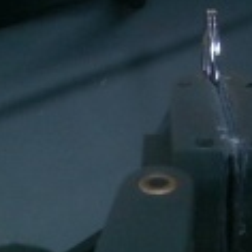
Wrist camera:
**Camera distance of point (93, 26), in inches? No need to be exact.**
about 9 inches

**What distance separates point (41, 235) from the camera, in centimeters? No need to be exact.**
about 20 centimeters

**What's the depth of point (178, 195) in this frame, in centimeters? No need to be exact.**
about 7 centimeters

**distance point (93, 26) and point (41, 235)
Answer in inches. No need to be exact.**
about 4 inches

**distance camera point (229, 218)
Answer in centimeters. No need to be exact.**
about 8 centimeters

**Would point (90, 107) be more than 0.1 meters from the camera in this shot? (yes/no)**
yes

